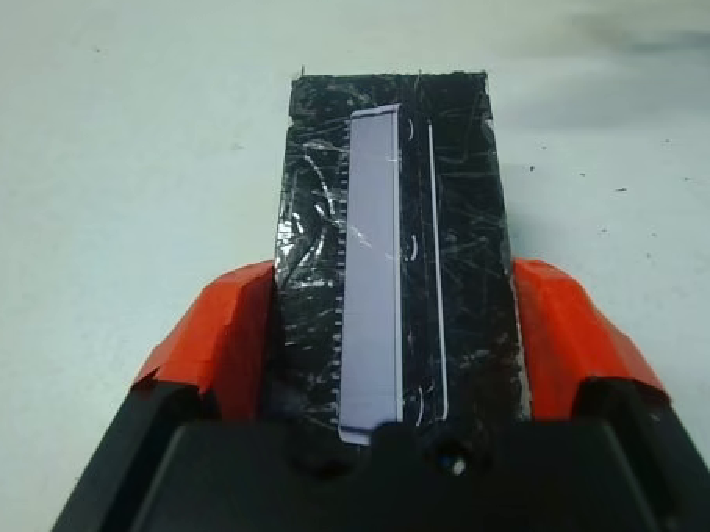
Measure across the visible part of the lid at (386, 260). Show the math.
Physical size ≈ 5.9 cm
Edges: (275, 262), (510, 259)
Size in the image = √((510 − 275)² + (262 − 259)²) = 235 px
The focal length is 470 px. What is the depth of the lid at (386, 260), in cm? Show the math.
Depth = focal length × physical size ÷ size in the image = 470 × 5.9 ÷ 235 = 11.8 cm
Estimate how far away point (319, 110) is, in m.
0.138
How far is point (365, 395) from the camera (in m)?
0.104
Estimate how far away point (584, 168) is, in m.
0.171
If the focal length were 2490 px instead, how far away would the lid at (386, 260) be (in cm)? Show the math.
Depth = focal length × physical size ÷ size in the image = 2490 × 5.9 ÷ 235 = 62.5 cm
